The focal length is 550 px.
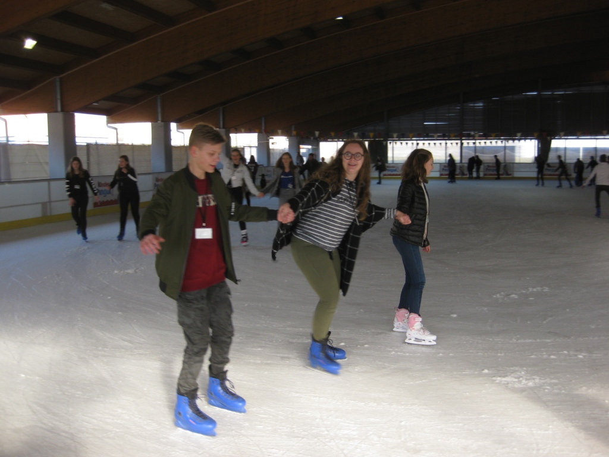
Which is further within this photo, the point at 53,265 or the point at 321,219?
the point at 53,265

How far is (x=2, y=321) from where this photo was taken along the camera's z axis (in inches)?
186

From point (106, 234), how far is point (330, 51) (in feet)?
39.3

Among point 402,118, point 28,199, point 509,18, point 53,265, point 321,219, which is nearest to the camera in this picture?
point 321,219

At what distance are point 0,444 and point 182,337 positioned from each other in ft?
5.71

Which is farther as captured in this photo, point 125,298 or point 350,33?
point 350,33

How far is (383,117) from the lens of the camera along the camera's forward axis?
129 ft

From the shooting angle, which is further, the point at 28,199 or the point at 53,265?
the point at 28,199

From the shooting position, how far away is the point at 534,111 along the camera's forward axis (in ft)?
118

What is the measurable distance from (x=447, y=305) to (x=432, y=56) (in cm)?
2114

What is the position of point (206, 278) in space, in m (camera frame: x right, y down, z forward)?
(-0.49, 0.25, 2.76)

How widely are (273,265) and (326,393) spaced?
403 cm

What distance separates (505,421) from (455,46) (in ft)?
76.7

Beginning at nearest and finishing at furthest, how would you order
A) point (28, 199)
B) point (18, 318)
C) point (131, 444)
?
point (131, 444)
point (18, 318)
point (28, 199)

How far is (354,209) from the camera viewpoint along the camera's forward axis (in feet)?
11.2

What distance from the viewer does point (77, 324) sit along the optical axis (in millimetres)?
4656

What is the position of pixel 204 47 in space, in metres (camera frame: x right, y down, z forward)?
(-2.75, -4.95, 15.06)

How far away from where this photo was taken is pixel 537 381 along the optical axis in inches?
132

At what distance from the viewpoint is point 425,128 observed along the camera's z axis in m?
38.7

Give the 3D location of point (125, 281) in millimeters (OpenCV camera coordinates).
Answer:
(-2062, 605, 6320)

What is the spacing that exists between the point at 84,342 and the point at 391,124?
37120 millimetres

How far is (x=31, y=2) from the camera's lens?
34.2ft

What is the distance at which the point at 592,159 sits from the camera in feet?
86.5
